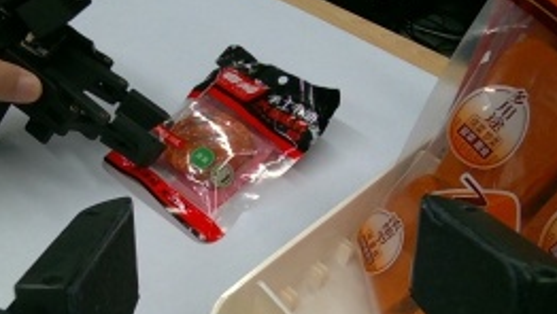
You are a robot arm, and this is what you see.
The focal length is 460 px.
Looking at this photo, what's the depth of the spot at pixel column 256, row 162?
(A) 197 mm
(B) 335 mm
(B)
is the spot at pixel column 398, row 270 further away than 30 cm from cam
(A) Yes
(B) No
(B)
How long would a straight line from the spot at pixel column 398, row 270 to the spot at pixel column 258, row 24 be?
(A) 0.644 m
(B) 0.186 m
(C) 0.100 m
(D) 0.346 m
(D)
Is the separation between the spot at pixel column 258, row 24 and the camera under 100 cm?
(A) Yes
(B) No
(A)
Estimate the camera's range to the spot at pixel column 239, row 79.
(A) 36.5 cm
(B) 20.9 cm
(A)
